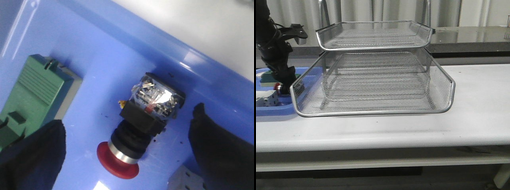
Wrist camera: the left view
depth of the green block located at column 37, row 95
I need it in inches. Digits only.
6.1

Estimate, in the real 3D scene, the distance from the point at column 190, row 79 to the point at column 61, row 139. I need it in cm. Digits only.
9.7

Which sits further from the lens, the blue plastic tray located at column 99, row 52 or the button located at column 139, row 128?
blue plastic tray

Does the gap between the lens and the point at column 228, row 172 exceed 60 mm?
Yes.

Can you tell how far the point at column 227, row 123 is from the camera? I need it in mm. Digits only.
143

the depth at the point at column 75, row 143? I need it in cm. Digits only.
18.2

